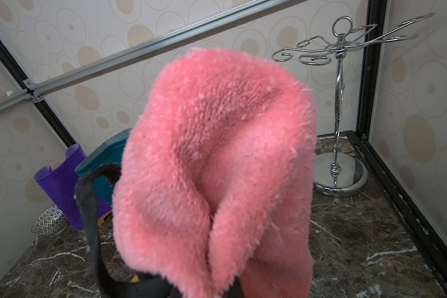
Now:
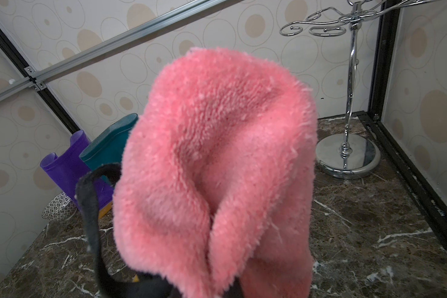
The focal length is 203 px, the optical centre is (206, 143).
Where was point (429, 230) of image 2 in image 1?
[414, 248]
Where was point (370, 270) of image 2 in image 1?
[359, 288]
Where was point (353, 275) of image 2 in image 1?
[343, 293]
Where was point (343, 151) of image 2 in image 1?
[333, 169]
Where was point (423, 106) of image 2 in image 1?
[405, 129]
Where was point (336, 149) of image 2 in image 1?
[326, 168]
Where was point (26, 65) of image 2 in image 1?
[24, 77]
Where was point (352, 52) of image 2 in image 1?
[338, 78]
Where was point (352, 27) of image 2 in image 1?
[337, 55]
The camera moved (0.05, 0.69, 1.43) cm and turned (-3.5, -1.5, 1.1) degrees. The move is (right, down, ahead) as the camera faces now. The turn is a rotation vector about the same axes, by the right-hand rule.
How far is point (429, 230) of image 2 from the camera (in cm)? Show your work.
In image 1: (414, 248)
Lens distortion: small, but non-square pixels can throw off triangulation
Depth by eye ≈ 36.7 cm
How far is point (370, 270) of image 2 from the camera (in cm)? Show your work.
In image 1: (359, 288)
Lens distortion: small, but non-square pixels can throw off triangulation
Depth by eye ≈ 35.5 cm
